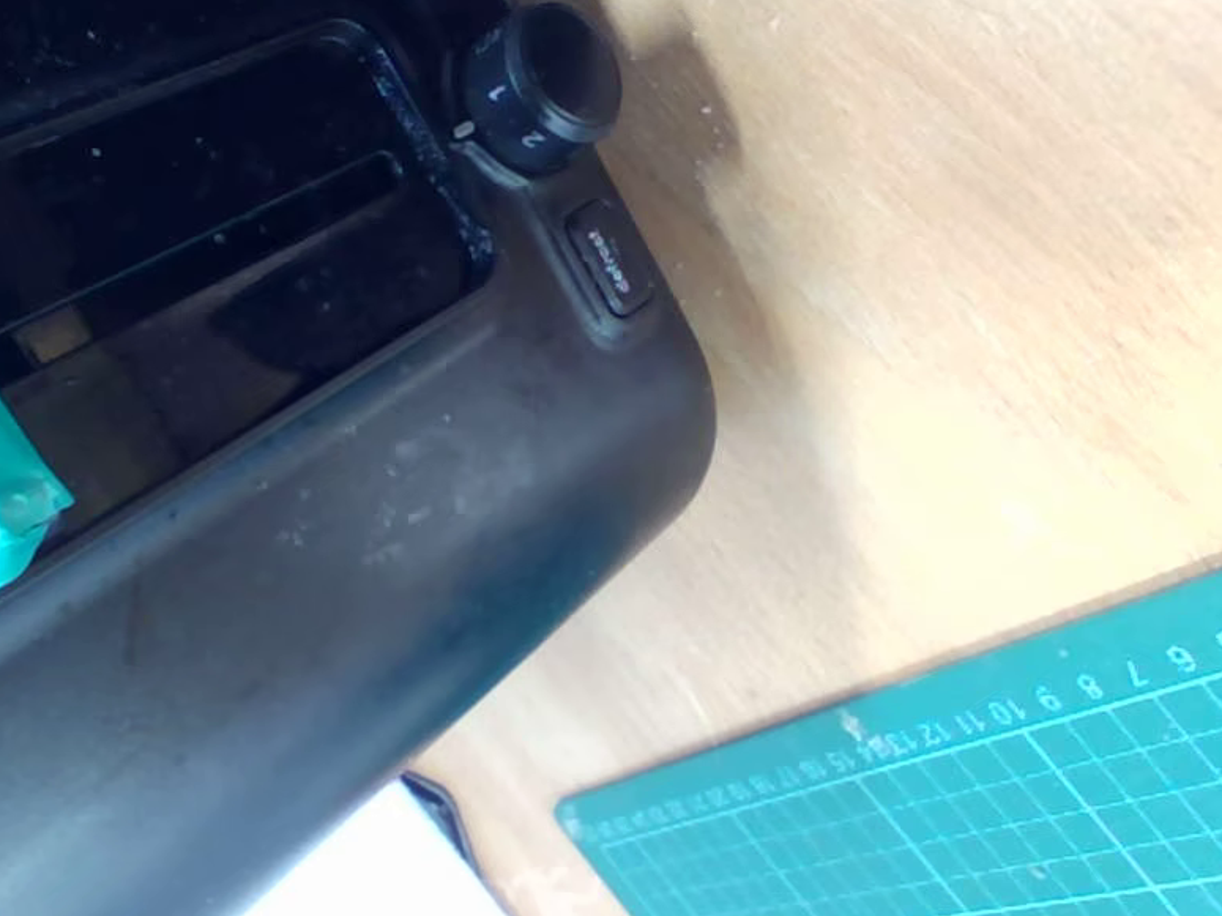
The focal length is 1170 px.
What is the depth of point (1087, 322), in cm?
25.0
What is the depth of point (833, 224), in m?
0.281
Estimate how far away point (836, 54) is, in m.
0.262
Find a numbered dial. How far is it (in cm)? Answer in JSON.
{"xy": [543, 84], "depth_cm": 24.5}
